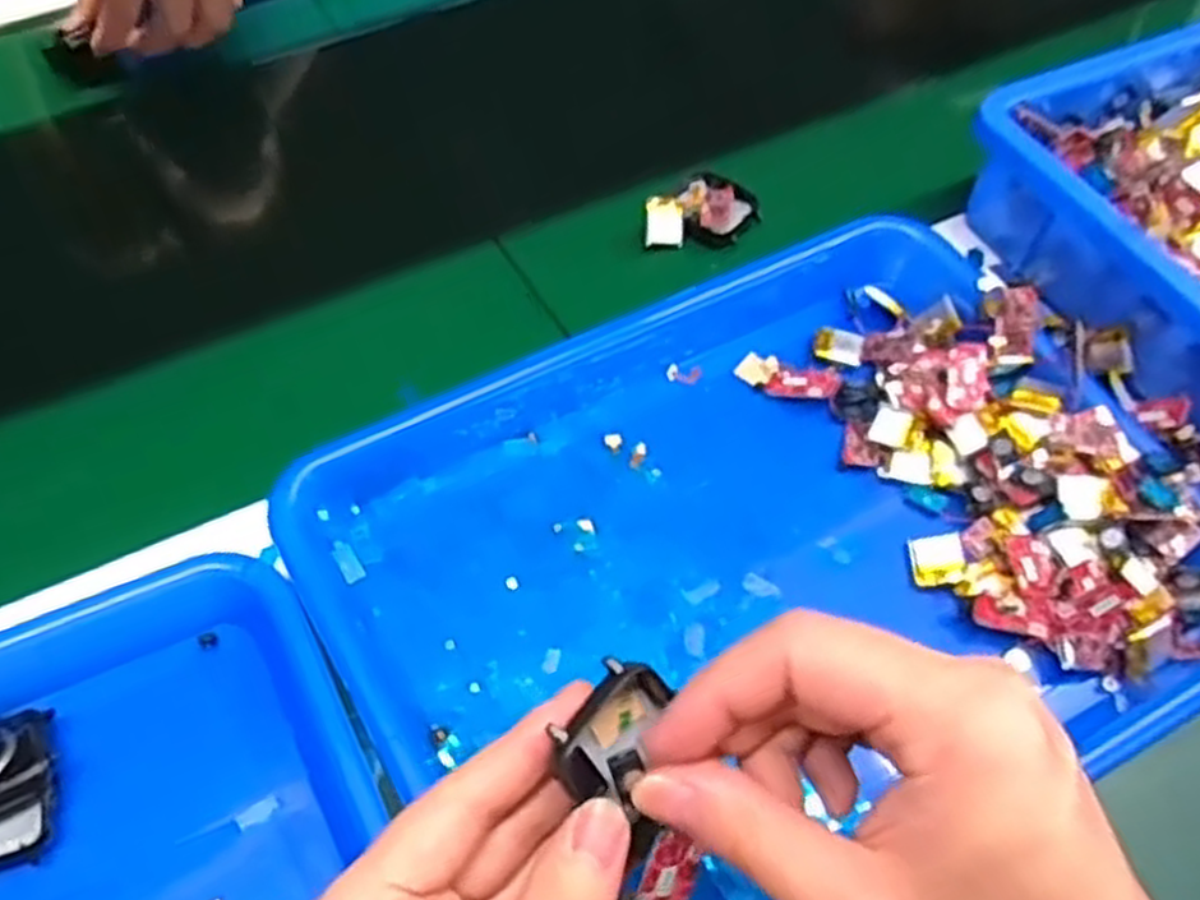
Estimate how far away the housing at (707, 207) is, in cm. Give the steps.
Opposite edges: (644, 214), (758, 210)
True size ≈ 5.9 cm
Size in pixels = √((758 - 644)² + (214 - 210)²) = 114 px
Focal length ≈ 970 px
Distance from the camera = focal length × true size / size in pixels = 970 × 5.9 / 114 = 50.2 cm
